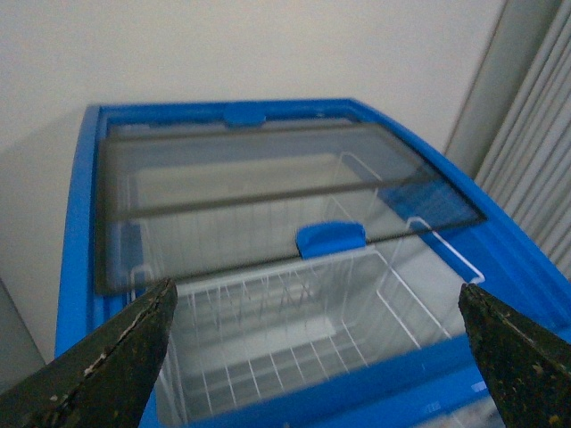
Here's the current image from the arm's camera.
Operator: For alignment with the fridge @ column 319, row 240, is a rightward move of the end effector required? Return JSON.
Robot: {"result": true}
Operator: Suppose you drive the end effector forward by 0.5 m. Would you still come up short of the fridge? Return JSON.
Robot: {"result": false}
